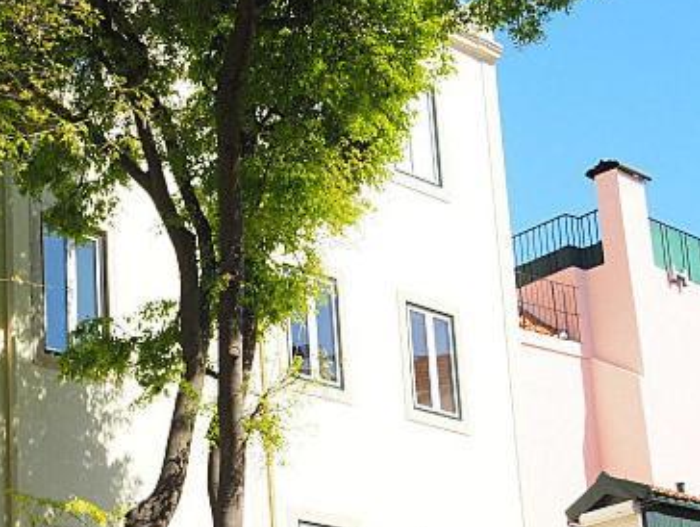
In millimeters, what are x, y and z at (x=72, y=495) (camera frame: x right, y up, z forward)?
(-2830, -2362, 20958)

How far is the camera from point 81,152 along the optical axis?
16.2 meters

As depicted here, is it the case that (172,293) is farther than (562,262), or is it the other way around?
(562,262)

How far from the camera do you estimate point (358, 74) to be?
1749cm

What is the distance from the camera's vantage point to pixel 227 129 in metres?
16.1

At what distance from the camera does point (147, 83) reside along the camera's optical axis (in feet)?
55.7

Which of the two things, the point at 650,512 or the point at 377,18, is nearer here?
the point at 377,18

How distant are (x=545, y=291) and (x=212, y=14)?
2238 centimetres

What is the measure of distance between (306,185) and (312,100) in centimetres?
87

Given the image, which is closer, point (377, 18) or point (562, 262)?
point (377, 18)

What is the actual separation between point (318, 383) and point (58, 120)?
28.4 ft

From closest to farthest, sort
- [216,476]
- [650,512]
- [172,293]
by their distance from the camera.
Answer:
[216,476] → [172,293] → [650,512]

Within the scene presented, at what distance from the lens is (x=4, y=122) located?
47.8ft

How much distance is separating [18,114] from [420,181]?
486 inches

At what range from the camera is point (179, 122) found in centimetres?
1803

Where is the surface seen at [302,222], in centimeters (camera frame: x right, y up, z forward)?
(-40, 35, 1733)

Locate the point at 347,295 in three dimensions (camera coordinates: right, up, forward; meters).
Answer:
(-0.04, -0.38, 25.00)

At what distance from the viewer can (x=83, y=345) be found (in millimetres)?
17916

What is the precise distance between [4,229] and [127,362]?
3.65m

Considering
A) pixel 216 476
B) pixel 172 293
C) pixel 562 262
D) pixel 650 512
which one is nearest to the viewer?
pixel 216 476

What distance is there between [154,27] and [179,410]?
3.53 m

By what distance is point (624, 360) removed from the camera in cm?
3793

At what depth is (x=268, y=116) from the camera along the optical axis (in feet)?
57.9
